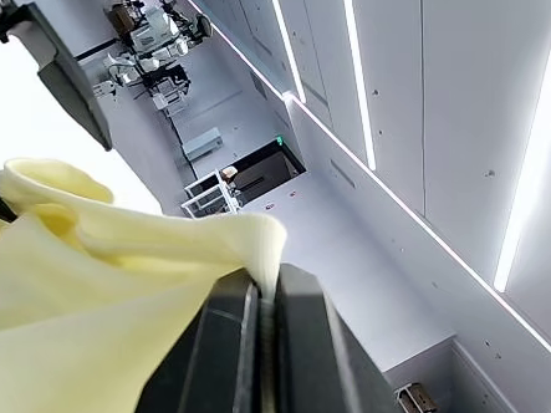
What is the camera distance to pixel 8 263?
18.6 centimetres

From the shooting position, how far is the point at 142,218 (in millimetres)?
138

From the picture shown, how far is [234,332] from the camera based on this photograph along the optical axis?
6.5 centimetres

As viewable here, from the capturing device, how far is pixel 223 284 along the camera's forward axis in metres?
0.081

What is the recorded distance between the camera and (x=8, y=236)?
192mm

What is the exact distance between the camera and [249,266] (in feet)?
0.286

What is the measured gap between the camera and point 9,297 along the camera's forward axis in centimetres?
17.8

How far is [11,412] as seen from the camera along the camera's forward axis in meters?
0.141

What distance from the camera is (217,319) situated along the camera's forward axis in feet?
0.223
